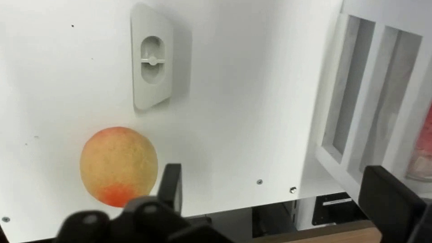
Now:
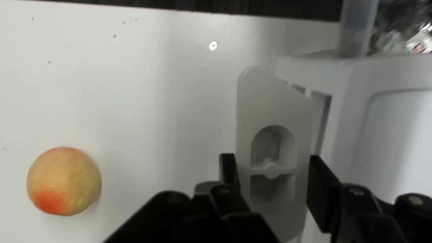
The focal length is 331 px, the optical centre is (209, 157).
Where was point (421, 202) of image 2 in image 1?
on the gripper
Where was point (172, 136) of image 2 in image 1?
[227, 94]
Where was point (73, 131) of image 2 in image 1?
[114, 106]
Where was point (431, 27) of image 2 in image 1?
out of view
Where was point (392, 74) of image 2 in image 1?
out of view
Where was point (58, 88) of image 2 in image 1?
[90, 57]
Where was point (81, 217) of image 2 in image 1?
hidden
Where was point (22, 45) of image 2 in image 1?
[34, 6]
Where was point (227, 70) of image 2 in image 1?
[290, 8]
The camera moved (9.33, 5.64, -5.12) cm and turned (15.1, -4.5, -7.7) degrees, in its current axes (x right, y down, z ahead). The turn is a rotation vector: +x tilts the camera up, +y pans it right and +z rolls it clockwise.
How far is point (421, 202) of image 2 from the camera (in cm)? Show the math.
In image 1: it moves with the camera, so can't triangulate
Depth by eye ~ 11.7 cm
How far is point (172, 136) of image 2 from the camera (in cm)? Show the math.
In image 1: (227, 94)
Lens distortion: small
Corrected for the turn = (227, 94) rotated by (-15.1, 4.5, 7.7) degrees = (255, 186)
Parallax in x = 255 - 172 = 83 px
Pixels from centre = 255 - 209 = 46 px
Depth = (focal length * move right - pixels from centre * move ahead) / parallax = (331 * 9.33 - 46 * (-5.12)) / 83 = (3088.23 - (-235.52)) / 83 = 3323.75 / 83 = 40.0 cm
